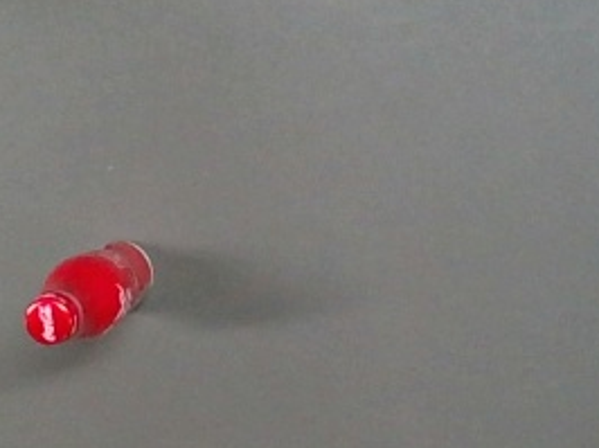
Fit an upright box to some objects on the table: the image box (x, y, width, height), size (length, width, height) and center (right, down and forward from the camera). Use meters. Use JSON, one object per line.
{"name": "red bottle", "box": [25, 241, 128, 103], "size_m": [0.043, 0.042, 0.201], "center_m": [-0.125, 0.038, 0.544]}

